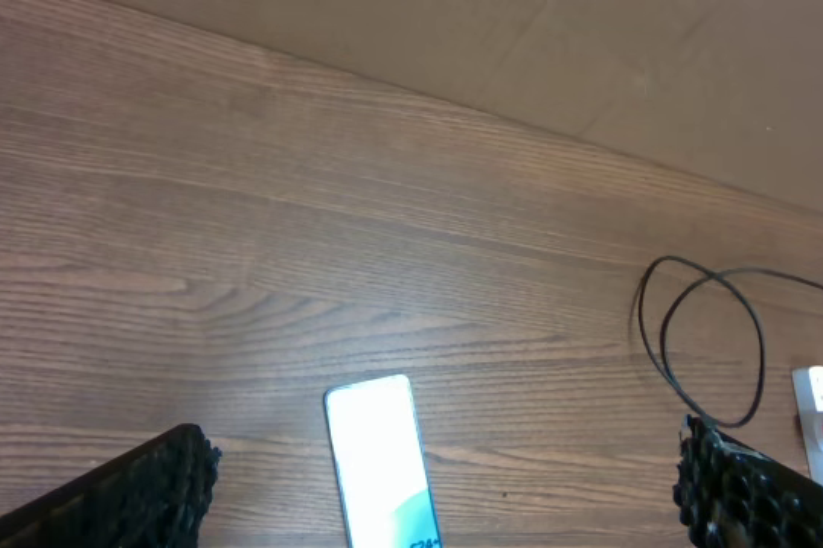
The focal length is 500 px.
The Euclidean distance from the gripper fingertips to the phone is 354mm.
